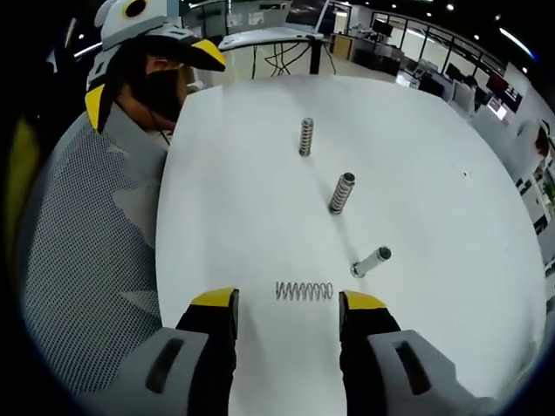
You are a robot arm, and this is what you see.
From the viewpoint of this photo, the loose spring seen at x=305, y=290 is 6.3 in away.
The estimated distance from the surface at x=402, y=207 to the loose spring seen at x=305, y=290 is 6.6 in.
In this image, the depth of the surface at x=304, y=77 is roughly 17.9 in.
